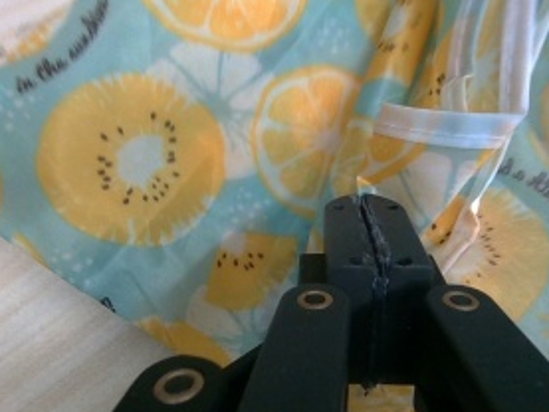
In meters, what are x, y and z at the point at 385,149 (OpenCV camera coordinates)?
(0.029, -0.015, 0.110)

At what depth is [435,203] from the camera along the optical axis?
0.342ft

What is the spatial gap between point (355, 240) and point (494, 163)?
47 mm

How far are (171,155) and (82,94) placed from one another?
2.8 centimetres

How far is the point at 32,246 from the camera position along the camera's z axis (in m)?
0.117

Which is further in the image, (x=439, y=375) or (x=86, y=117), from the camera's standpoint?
(x=86, y=117)

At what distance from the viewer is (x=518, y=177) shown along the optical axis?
129mm

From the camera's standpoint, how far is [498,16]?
12.2 cm

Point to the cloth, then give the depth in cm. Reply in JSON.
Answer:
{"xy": [141, 153], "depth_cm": 12.6}

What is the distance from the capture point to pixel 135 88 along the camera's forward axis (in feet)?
0.417

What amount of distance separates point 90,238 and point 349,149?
7.4 centimetres

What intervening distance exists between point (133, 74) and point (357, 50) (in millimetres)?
70

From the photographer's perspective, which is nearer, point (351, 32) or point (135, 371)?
point (135, 371)

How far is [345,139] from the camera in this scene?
0.129 meters

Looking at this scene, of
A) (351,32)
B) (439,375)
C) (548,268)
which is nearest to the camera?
(439,375)

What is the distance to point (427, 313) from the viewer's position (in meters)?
0.070

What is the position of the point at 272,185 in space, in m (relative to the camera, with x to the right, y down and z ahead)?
(0.000, -0.006, 0.132)

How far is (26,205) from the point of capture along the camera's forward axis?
0.117 metres
